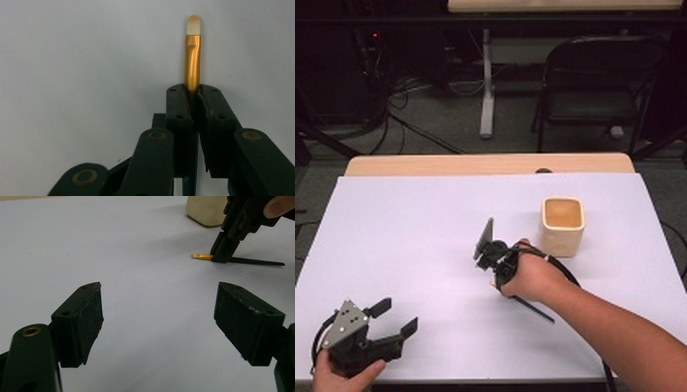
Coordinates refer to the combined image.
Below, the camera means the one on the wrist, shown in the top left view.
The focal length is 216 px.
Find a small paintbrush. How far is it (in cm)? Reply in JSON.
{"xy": [191, 59], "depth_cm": 10.0}
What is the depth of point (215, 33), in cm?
9.9
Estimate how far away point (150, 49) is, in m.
0.102
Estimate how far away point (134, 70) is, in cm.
10.4
